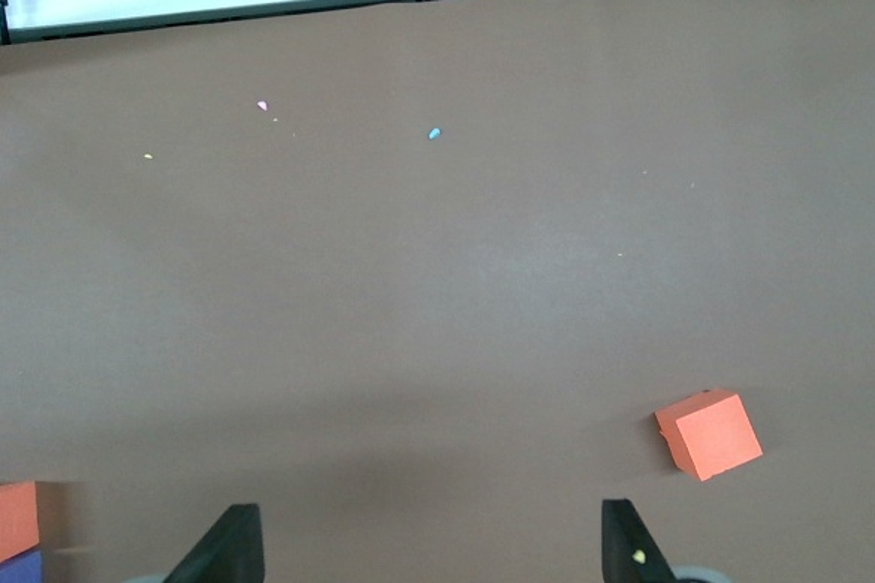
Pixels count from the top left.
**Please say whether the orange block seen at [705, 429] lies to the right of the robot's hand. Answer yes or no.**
yes

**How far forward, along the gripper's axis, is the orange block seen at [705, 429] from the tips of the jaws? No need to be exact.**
About 13 in, forward only.

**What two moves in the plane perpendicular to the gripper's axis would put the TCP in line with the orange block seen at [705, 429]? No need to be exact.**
Move 9 in right and 4 in down.

